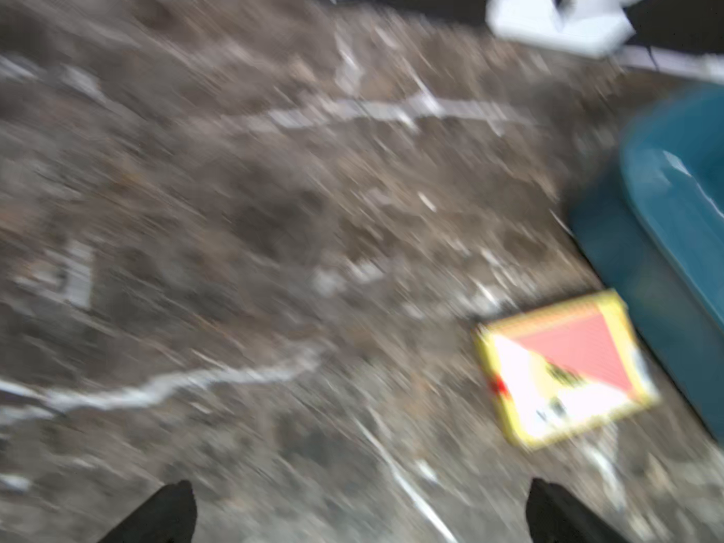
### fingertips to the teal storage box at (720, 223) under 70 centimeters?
Yes

